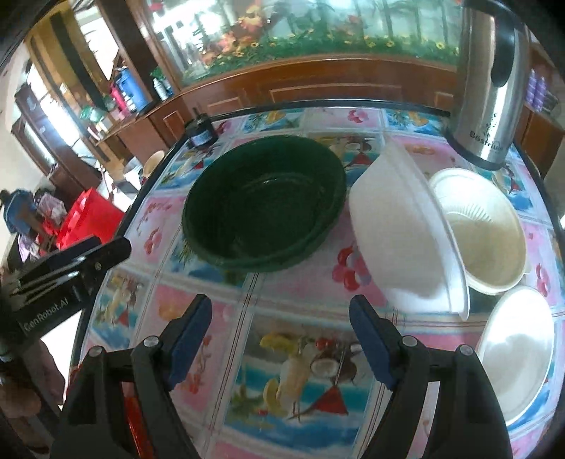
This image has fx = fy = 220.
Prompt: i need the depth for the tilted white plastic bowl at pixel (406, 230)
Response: approximately 98 mm

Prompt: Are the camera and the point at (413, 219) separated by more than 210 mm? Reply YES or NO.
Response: NO

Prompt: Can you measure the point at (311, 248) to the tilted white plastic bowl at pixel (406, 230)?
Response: approximately 85 mm

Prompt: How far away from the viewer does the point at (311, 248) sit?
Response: approximately 172 mm

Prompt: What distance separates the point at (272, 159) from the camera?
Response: approximately 267 mm

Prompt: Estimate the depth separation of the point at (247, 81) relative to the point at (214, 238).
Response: approximately 655 mm

